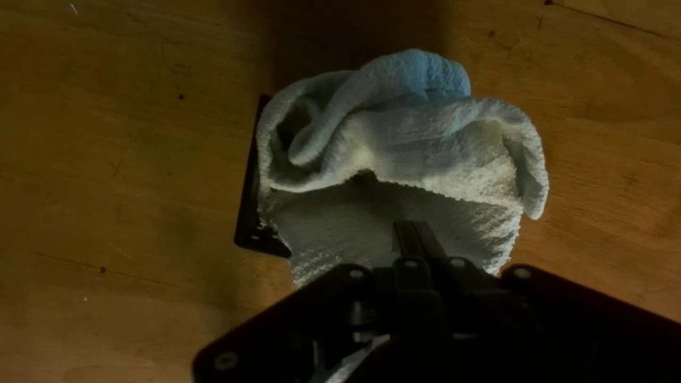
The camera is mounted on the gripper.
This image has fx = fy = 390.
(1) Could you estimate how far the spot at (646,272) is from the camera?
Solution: 0.348 m
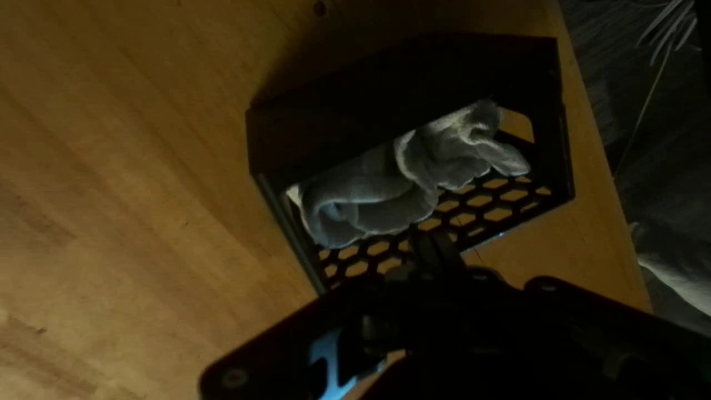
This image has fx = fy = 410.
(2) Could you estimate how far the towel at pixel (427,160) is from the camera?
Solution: 0.239 m
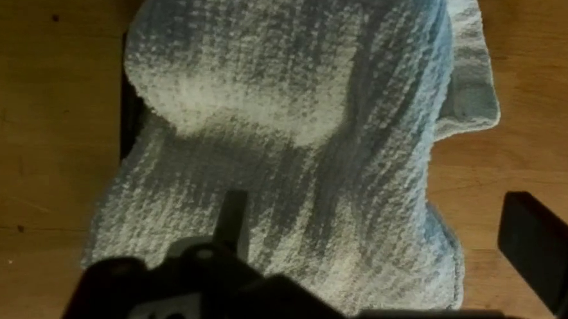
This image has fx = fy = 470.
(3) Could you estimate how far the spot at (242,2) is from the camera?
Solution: 0.174 m
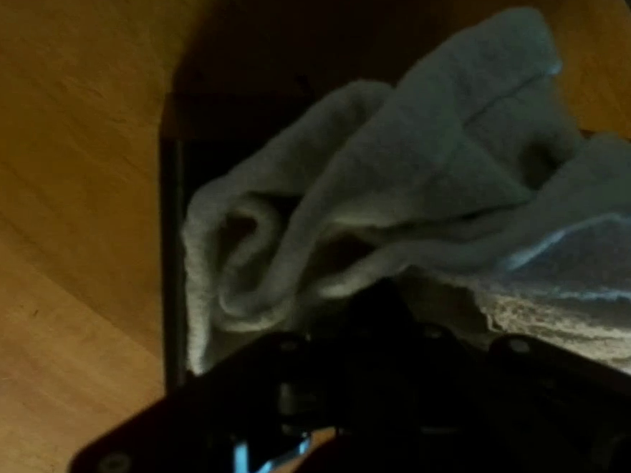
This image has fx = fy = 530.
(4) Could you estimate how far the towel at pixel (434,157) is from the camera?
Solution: 0.120 m
